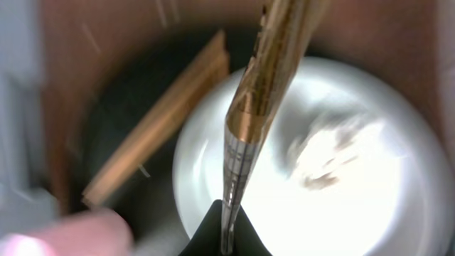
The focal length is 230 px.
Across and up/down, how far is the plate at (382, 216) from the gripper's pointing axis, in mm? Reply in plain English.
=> Aligning the claw with the plate at (382, 216) in the gripper's frame takes 105 mm to the right and 46 mm down.
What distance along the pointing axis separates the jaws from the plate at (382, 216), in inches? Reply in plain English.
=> Projected onto the approach axis, the distance from the fingertips to the plate at (382, 216) comes to 1.7 in.
